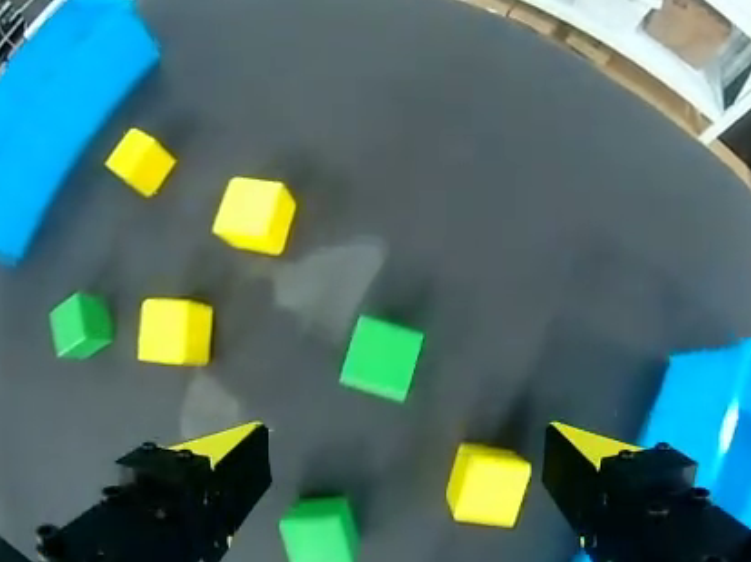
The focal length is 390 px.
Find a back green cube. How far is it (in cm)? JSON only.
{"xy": [383, 358], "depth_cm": 16.1}
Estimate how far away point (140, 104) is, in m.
0.215
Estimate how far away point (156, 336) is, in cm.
15.7
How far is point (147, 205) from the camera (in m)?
0.200
